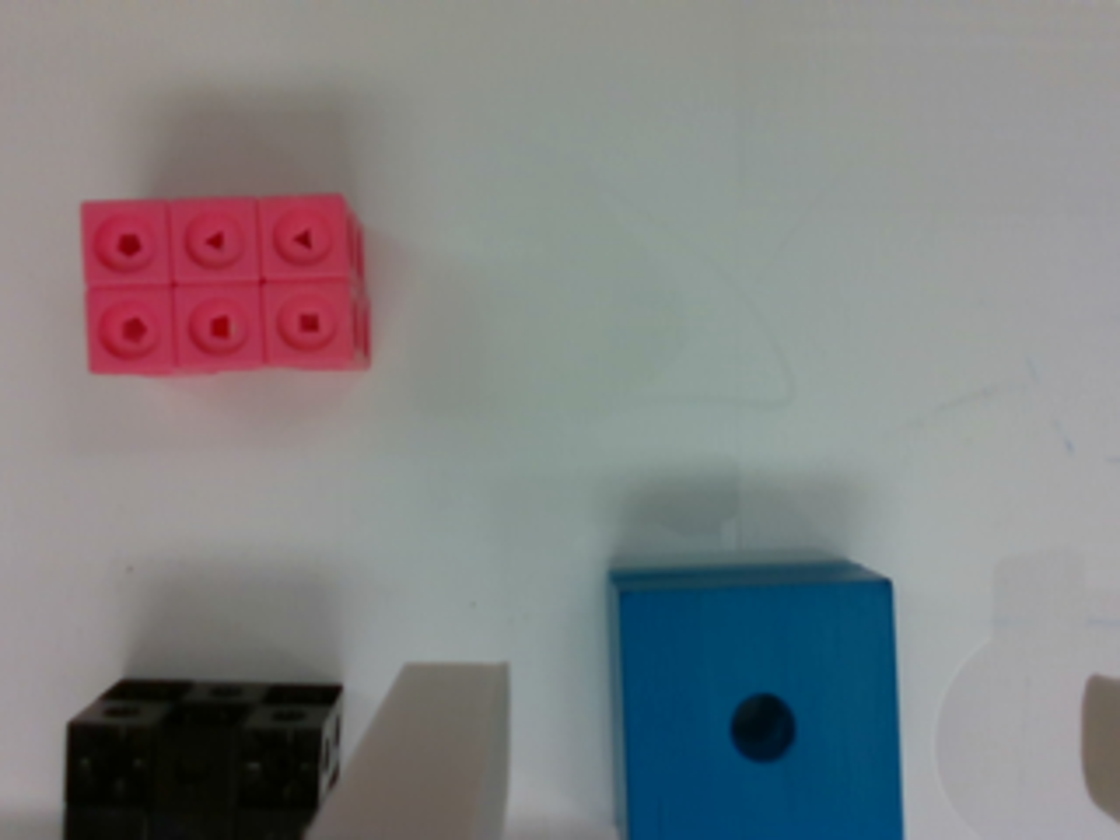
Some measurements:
width of the pink block seen at column 127, row 236? (in centimetres)
=> Something like 1.8 cm.
